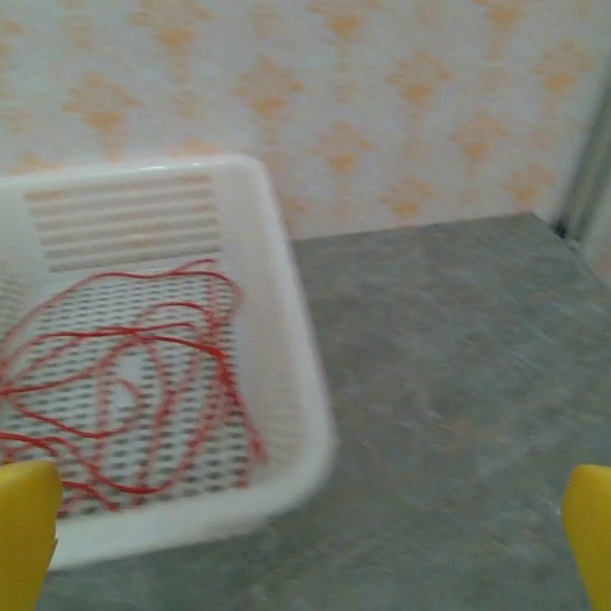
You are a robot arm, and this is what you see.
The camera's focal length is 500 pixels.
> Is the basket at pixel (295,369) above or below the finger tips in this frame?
above
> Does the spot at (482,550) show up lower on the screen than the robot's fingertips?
yes
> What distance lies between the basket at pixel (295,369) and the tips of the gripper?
around 178 mm
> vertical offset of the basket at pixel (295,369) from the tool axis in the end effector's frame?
down by 79 mm
